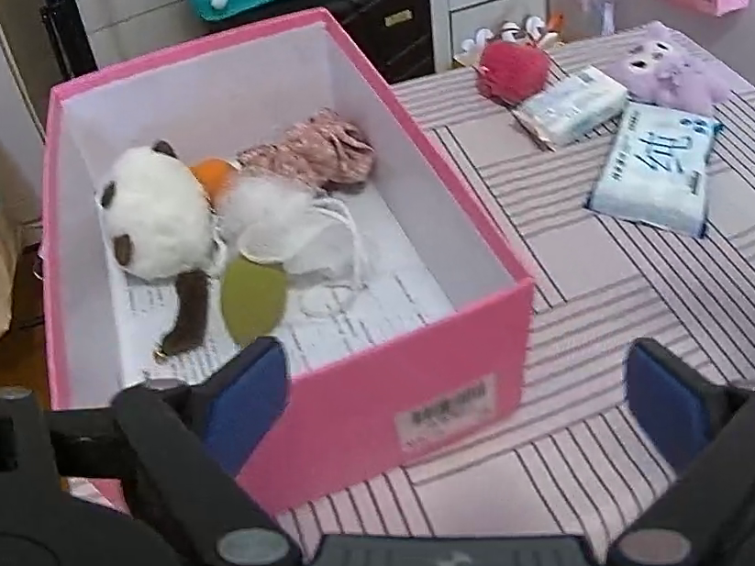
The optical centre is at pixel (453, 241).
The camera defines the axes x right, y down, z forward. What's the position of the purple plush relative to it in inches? (6.8, -3.7, 21.0)
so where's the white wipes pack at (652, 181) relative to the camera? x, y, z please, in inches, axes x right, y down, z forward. (5.6, -0.2, 18.3)
